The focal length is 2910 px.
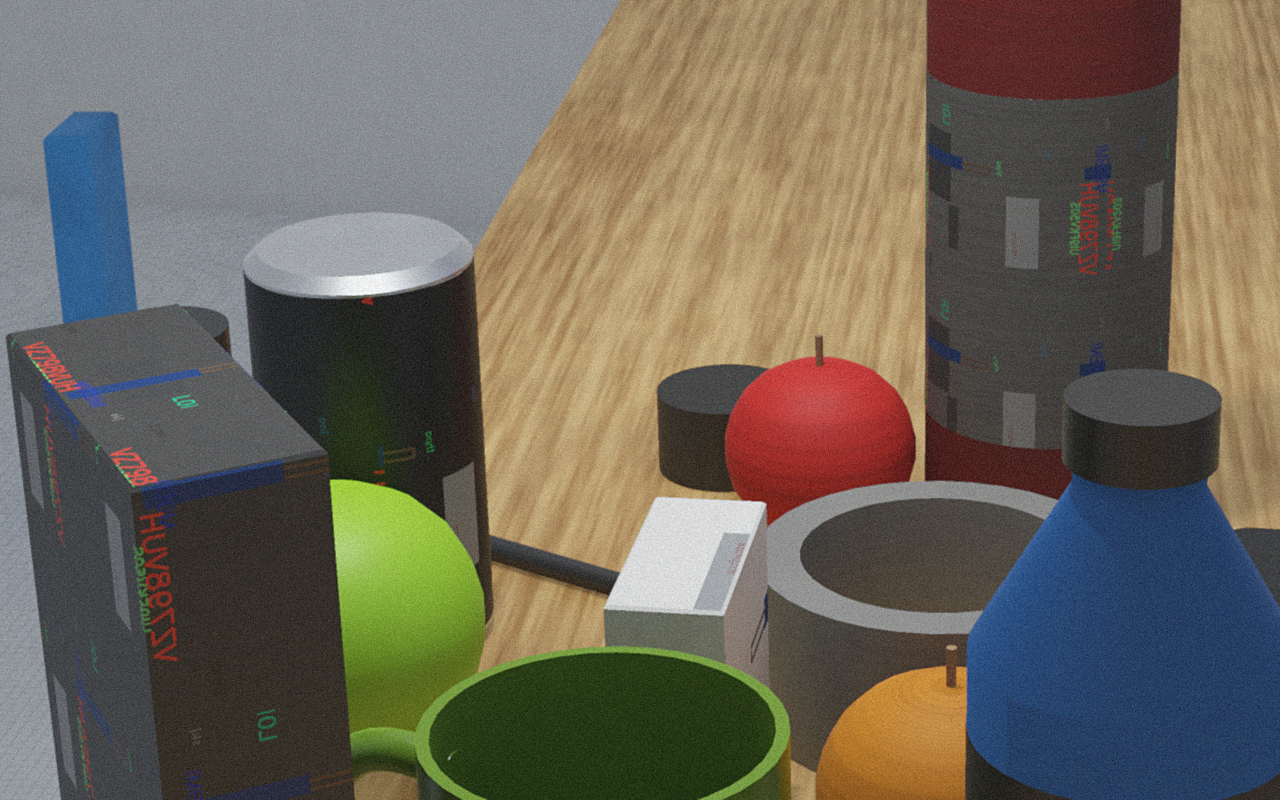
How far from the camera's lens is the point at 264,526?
20.37 inches

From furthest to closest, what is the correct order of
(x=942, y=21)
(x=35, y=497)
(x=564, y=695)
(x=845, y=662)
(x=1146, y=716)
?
(x=942, y=21)
(x=845, y=662)
(x=564, y=695)
(x=35, y=497)
(x=1146, y=716)

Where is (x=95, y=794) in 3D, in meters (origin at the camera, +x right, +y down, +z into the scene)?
(-0.109, 0.079, 0.583)

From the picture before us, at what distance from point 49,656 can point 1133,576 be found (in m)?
0.222

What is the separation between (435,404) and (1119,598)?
313 mm

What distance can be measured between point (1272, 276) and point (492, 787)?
22.82 inches

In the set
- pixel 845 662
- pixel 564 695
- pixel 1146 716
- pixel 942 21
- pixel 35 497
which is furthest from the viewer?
pixel 942 21

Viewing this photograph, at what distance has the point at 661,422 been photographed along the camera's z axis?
972 millimetres

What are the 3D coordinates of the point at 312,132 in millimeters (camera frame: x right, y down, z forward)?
(-396, -323, 3516)

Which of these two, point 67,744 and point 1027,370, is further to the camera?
point 1027,370

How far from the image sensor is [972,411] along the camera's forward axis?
2.931 ft

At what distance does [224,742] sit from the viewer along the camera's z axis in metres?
0.528

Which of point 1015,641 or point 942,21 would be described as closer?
point 1015,641

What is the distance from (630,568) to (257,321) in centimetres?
16.4

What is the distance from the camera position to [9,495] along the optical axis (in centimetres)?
277.5

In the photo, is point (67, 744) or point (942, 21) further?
point (942, 21)

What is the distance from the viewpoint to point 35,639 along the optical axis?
2.480 meters

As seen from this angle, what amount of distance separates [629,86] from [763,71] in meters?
0.070

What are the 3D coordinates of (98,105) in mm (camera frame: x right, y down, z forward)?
(-670, -364, 3597)

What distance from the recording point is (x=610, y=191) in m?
1.280

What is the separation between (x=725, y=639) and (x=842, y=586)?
0.147 m

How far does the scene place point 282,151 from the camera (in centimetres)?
353.8

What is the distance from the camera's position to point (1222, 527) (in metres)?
0.560
